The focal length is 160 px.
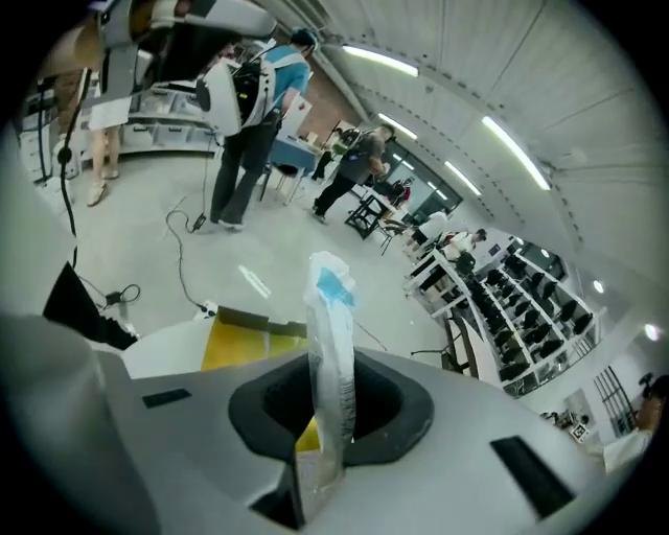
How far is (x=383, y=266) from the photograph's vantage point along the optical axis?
257.4cm

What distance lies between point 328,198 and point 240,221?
1320 millimetres

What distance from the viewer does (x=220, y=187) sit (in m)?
1.086

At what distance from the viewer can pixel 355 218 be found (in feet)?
10.778

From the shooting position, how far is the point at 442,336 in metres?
2.159

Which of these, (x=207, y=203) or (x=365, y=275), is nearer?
(x=207, y=203)

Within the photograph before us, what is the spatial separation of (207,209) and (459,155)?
4.911 metres

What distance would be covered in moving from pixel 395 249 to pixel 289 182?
9.108ft

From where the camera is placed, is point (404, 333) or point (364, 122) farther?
point (364, 122)

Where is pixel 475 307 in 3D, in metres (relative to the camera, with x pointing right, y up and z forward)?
(2.297, -0.675, 2.040)

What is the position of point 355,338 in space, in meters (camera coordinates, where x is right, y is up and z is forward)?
(0.180, -0.604, 1.259)

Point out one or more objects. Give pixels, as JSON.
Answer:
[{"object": "packet", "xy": [331, 346]}]

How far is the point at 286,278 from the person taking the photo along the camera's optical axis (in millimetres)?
1310

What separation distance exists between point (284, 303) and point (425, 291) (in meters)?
2.853

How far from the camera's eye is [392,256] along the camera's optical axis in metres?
3.203

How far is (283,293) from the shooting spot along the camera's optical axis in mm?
1202

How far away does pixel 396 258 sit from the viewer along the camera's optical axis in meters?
3.286

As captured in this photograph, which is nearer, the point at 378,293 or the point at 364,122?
the point at 378,293
